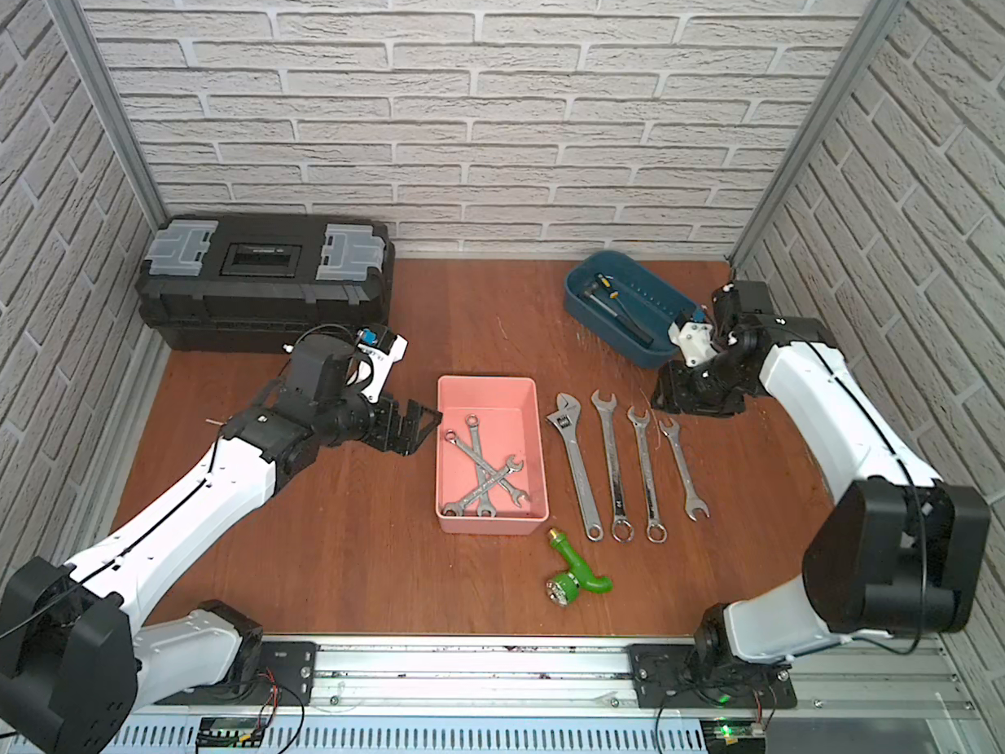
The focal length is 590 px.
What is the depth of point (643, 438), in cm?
97.2
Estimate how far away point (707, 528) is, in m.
0.881
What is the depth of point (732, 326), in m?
0.706
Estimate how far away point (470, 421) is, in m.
0.984
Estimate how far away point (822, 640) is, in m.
0.526
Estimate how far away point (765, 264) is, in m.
1.189
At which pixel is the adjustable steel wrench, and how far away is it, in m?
(564, 419), 0.983 m
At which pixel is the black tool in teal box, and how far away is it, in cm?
(601, 288), 117.0 cm
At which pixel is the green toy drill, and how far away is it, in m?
(564, 588), 0.794 m
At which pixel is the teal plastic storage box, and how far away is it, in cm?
(612, 296), 115.5 cm
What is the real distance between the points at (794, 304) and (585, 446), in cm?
49.9
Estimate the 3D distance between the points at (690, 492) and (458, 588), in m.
0.395
